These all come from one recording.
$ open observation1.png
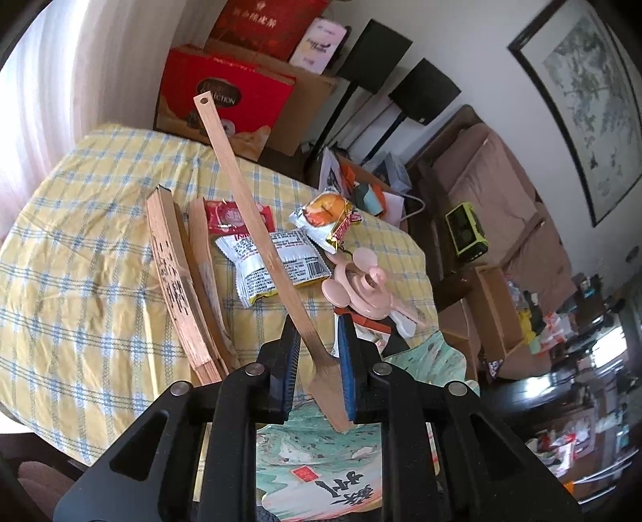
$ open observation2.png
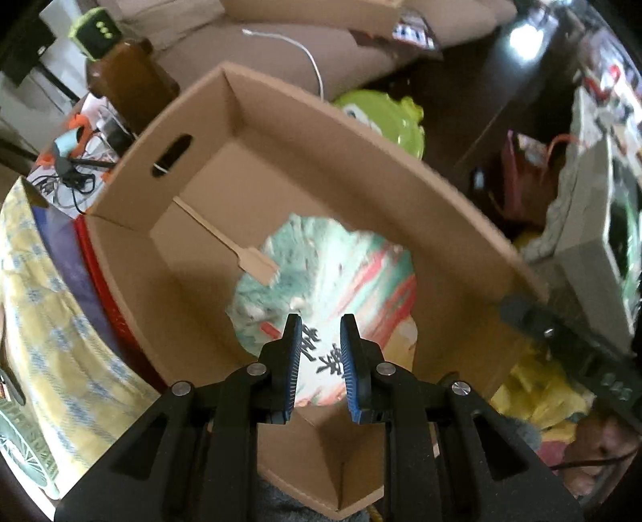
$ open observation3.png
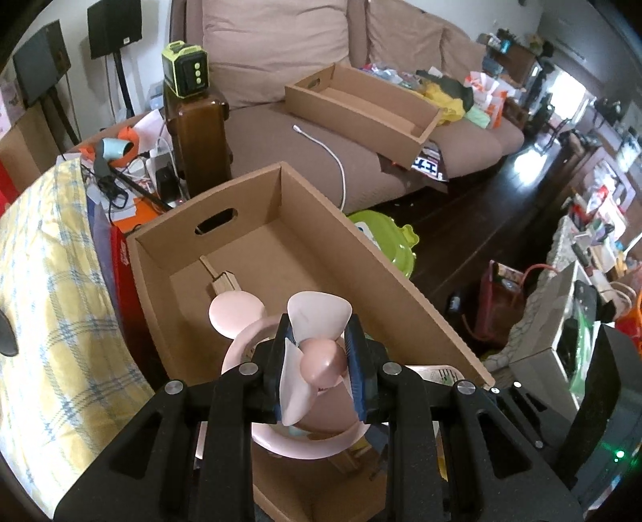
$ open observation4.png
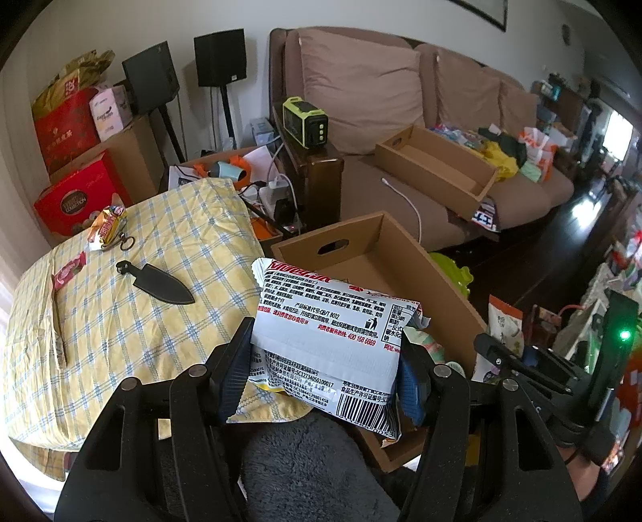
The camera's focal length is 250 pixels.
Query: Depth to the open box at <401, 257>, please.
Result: about 46.8 centimeters
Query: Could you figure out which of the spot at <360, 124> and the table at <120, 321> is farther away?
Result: the spot at <360, 124>
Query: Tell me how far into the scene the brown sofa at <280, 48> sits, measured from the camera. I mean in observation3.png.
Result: about 52.4 centimeters
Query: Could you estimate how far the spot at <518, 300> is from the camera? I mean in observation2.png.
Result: about 11.2 centimeters
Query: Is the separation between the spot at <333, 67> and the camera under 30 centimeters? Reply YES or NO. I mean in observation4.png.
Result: NO
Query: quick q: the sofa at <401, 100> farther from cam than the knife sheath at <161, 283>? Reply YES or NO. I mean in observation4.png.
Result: YES
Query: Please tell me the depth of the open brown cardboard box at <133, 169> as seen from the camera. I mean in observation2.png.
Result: about 20.2 centimeters
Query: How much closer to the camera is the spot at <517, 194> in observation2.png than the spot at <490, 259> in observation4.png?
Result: 50.4 centimeters
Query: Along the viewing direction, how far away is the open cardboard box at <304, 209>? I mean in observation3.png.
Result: about 33.1 centimeters
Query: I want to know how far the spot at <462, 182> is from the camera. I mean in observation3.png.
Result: about 125.7 centimeters
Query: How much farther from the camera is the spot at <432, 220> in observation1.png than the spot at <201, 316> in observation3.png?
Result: 39.1 centimeters
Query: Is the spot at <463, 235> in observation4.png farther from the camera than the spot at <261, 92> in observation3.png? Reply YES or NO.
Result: YES
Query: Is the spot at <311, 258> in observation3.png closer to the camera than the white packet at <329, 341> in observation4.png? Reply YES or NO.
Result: NO
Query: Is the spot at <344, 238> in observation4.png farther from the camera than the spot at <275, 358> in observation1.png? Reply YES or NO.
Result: YES
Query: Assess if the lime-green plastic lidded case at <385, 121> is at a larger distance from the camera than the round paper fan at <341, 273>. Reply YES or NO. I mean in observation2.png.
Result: YES
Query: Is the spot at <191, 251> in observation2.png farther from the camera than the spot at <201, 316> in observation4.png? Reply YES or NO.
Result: YES
